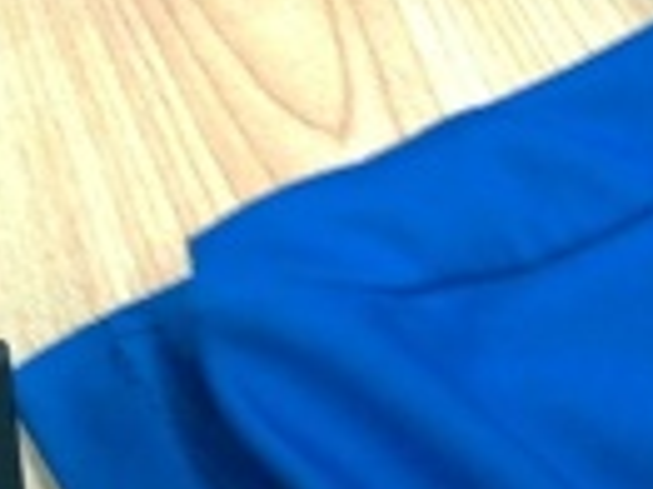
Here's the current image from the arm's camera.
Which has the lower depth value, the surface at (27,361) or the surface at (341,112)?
surface at (27,361)

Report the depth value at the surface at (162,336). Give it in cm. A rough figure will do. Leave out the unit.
12

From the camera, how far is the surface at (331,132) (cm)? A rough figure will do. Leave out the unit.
15

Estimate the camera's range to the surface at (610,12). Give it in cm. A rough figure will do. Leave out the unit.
16

